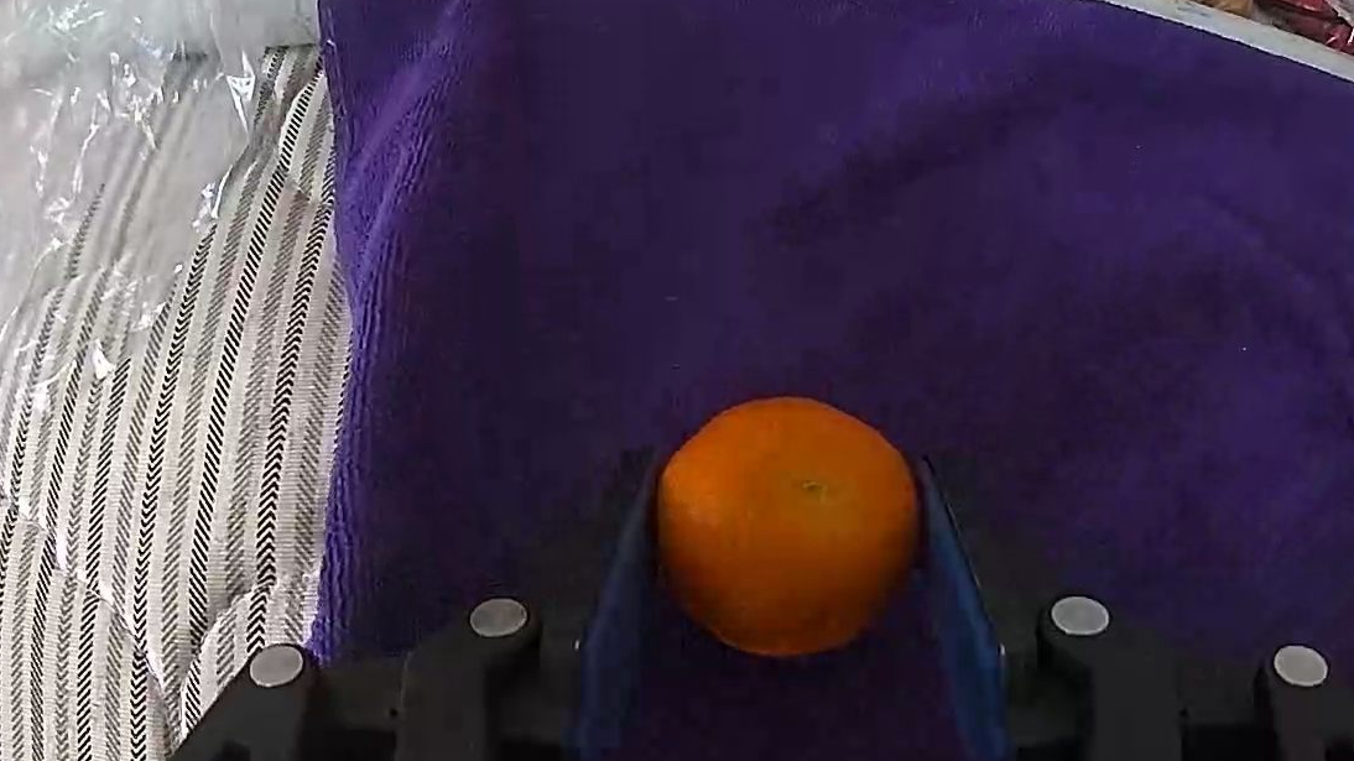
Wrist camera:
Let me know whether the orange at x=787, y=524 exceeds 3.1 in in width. no
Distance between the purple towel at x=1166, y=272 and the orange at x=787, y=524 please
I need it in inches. Roughly 5.2 in.
